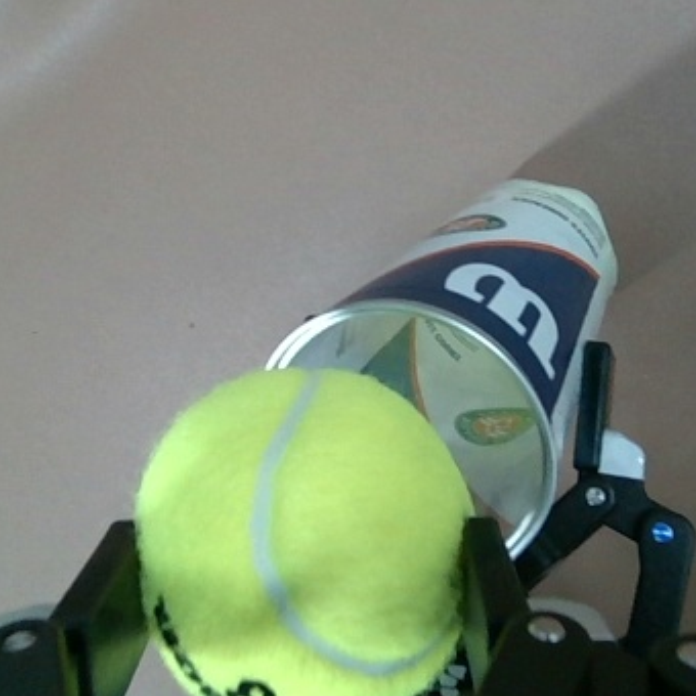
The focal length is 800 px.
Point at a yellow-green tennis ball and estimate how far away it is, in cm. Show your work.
Location: (303, 504)
Endpoints: (140, 545), (459, 559)
Size in pixels = sqrt((459 - 140)^2 + (559 - 545)^2) = 319 px
Real size: about 5.7 cm
Depth = focal length * real size / size in pixels = 800 * 5.7 / 319 = 14.3 cm
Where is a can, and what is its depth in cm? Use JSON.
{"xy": [477, 326], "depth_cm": 18.1}
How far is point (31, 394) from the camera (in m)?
0.505
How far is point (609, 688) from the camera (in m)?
0.106
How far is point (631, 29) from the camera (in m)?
0.340
